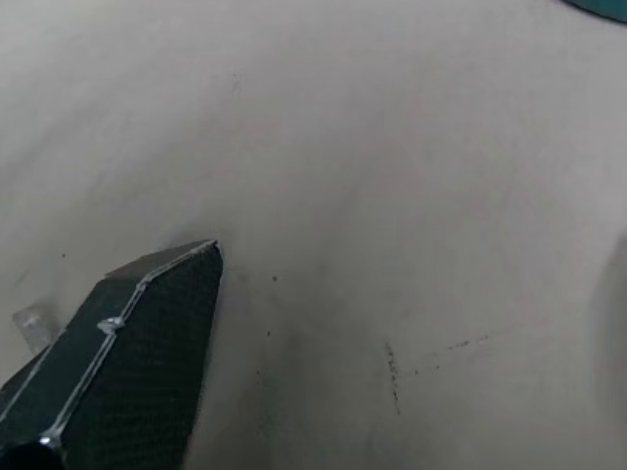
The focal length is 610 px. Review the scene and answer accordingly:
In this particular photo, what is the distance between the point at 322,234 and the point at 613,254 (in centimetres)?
5.2

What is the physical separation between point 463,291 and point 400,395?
2.1 cm

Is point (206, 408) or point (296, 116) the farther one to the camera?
point (296, 116)

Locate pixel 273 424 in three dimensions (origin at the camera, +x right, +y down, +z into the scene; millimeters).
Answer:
(-6, 28, 93)

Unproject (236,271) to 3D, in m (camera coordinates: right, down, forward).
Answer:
(-0.013, 0.006, 0.110)

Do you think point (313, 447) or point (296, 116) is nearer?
point (313, 447)

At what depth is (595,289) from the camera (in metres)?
0.10

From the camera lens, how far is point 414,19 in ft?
0.50

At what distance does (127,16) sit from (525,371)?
0.14m

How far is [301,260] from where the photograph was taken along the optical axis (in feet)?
0.36

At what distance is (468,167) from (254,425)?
0.204ft

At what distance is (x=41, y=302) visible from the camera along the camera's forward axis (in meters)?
0.11

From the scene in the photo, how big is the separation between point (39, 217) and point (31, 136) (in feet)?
0.08

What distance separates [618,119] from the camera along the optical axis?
0.400 feet

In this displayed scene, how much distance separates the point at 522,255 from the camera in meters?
0.10

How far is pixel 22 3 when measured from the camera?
175mm

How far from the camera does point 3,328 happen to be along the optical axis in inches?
4.22

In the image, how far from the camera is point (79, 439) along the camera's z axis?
0.06 meters

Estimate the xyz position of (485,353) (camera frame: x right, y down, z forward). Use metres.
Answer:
(0.027, 0.019, 0.095)
